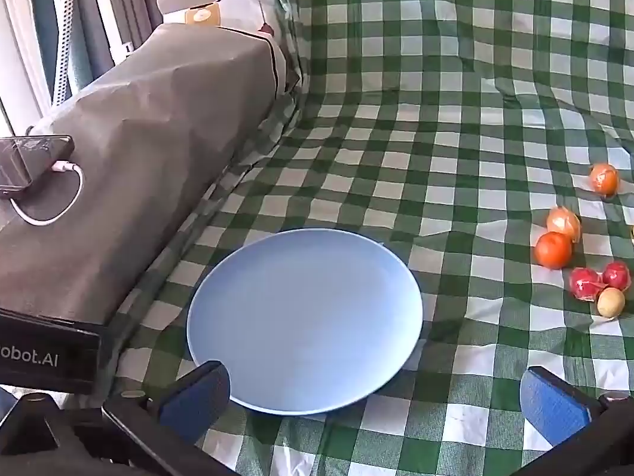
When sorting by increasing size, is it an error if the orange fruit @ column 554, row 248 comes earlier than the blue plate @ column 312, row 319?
no
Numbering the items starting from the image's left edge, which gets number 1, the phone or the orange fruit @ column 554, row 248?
the phone
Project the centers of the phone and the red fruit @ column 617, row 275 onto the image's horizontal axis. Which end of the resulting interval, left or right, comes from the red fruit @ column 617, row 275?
right
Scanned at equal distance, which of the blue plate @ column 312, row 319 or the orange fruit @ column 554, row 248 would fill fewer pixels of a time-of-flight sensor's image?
the orange fruit
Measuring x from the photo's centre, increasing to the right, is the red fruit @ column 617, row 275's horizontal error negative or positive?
positive
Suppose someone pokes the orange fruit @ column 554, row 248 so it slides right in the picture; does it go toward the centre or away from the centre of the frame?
away from the centre
